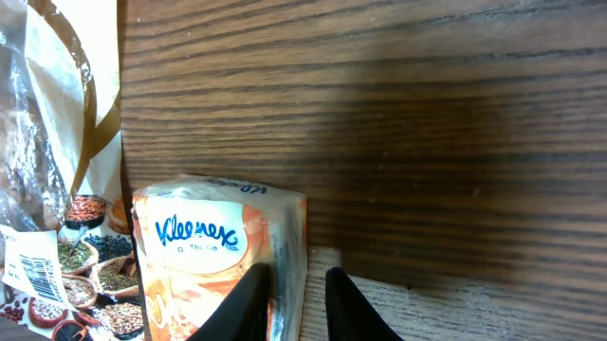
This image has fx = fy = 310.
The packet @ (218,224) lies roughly 3.1 cm from the fingertips.
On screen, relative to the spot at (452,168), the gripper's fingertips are lower.
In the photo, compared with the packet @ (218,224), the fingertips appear lower.
